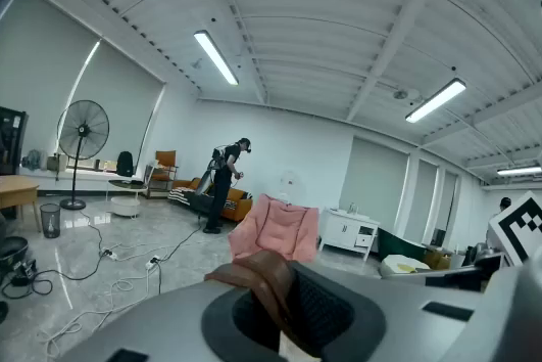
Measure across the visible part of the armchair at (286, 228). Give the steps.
Real size ≈ 67.9 cm
Opposite edges: (236, 226), (318, 230)
Size in pixels = √((318 - 236)² + (230 - 226)²) = 82 px
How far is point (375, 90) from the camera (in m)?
2.05
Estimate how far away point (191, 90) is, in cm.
317.2
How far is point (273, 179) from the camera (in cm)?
320.4
